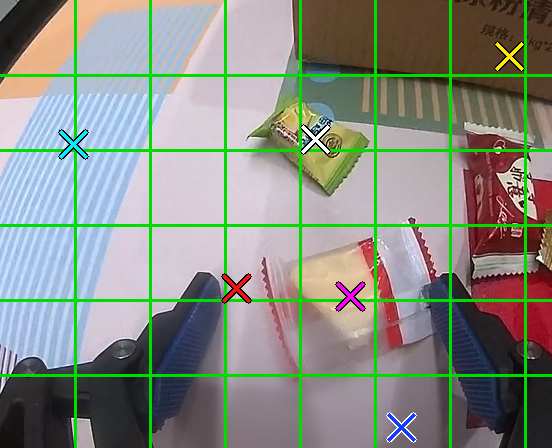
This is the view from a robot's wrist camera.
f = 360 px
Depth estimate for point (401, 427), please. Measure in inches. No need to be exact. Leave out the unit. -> 4
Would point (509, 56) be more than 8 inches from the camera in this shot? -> Nope
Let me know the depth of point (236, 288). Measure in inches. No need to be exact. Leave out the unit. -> 5
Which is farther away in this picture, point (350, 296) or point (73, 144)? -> point (73, 144)
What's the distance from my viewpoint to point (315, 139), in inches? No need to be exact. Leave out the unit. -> 5
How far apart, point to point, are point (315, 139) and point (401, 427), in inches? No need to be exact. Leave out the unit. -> 4
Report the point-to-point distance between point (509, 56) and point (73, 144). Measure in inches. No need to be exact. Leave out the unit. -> 9
